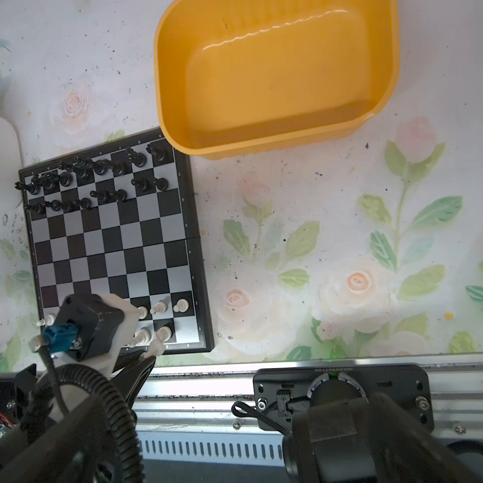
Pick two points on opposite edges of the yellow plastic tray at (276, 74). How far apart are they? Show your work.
Actual size ≈ 24.7 cm
Edges: (155, 79), (397, 79)
Apparent size = 397 - 155 = 242 px
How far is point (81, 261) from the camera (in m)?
0.400
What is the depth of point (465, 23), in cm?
28.4
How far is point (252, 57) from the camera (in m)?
0.337
